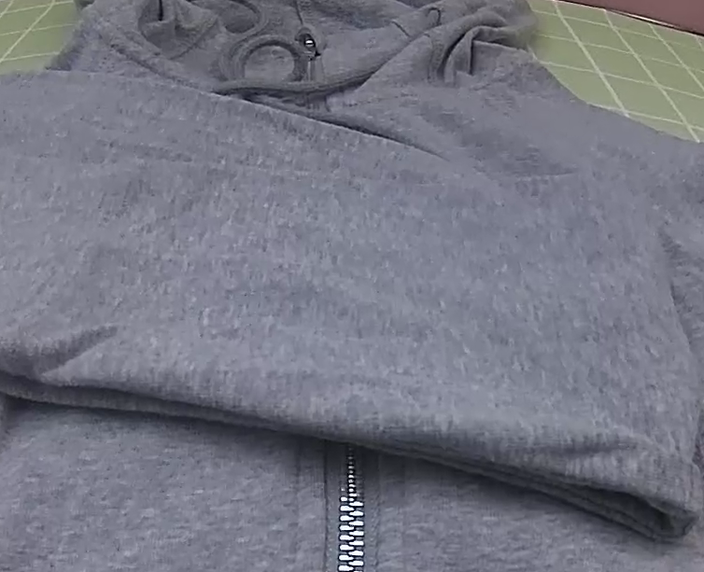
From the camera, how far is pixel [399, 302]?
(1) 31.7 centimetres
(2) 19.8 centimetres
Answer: 2
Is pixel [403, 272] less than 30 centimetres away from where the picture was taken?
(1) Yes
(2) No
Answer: 1
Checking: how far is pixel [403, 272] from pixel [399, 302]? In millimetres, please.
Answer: 14 millimetres
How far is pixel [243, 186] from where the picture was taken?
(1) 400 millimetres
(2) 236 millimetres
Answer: 2
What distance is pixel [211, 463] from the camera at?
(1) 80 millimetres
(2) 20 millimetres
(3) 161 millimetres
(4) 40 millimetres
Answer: 3
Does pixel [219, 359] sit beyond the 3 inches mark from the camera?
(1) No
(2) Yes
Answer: 2
